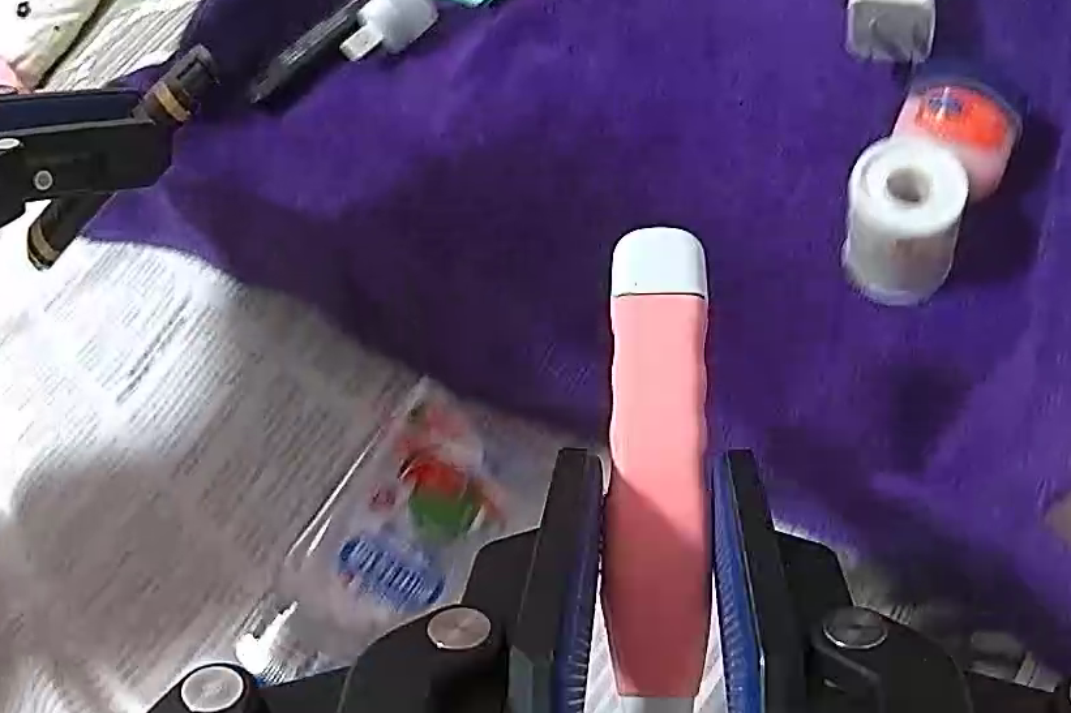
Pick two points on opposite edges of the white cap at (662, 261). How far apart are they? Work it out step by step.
Real span ≈ 1.5 cm
Edges: (612, 261), (705, 262)
Apparent span = sqrt((705 - 612)^2 + (262 - 261)^2) = 93 px
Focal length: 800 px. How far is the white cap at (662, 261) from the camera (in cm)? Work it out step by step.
Depth = focal length * real span / apparent span = 800 * 1.5 / 93 = 12.9 cm
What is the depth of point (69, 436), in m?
0.23
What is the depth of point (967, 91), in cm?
20.8
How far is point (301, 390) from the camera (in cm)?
22.3
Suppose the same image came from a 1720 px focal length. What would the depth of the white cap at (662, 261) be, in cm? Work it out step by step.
Depth = focal length * real span / apparent span = 1720 * 1.5 / 93 = 27.7 cm
